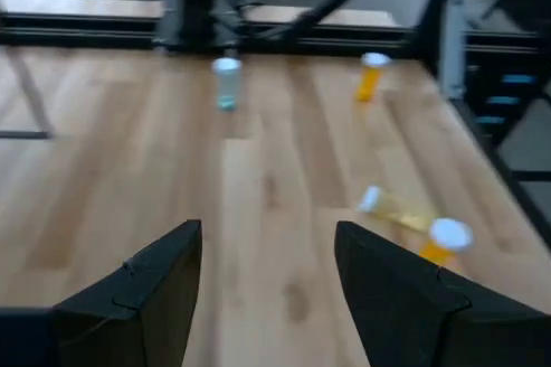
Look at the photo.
Thinking about the pale blue-green medicine bottle, would the white cap at pixel [449, 233] need to go farther away from the camera or closer to the camera to end up in the same spot? Answer: Farther
Seen in this image, does the white cap at pixel [449, 233] lie right or left of the gripper? Answer: Right
Looking at the frame, which way is the white cap at pixel [449, 233] from the pale blue-green medicine bottle, up or down? Answer: Down
